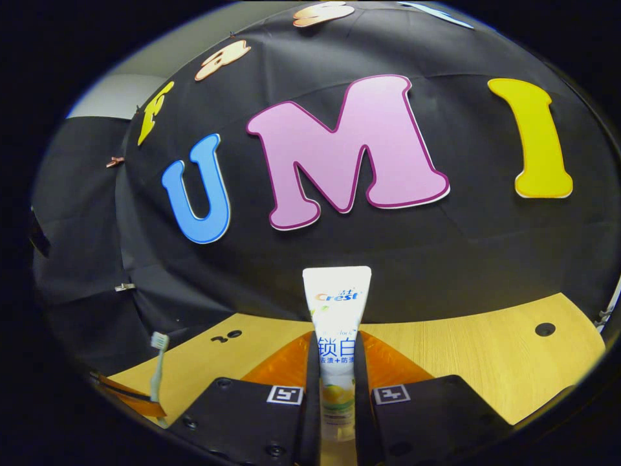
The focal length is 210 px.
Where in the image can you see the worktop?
(489,363)

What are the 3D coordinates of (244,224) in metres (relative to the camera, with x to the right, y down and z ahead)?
(-0.165, -0.025, 0.506)

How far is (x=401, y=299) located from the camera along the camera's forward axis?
41.4 cm

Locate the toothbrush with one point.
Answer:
(158, 363)

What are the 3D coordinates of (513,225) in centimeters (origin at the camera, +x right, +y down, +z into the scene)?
(38.0, -2.1, 25.3)

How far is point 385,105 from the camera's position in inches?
11.72

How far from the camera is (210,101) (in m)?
0.453

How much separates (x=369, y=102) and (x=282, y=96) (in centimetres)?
19.5

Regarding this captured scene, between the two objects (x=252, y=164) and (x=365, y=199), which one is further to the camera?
(x=252, y=164)

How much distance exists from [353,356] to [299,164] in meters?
0.383

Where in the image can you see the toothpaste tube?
(336,336)

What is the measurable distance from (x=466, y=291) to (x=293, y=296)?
0.438 m

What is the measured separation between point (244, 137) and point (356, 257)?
0.402 m

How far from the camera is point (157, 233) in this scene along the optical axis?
26.59 inches

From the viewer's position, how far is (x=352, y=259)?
1.398ft

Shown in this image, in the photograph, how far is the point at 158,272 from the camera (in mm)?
678

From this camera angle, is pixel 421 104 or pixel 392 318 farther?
pixel 392 318

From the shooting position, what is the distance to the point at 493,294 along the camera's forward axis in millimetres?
307

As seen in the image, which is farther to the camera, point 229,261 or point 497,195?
point 229,261

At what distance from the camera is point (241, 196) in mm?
481
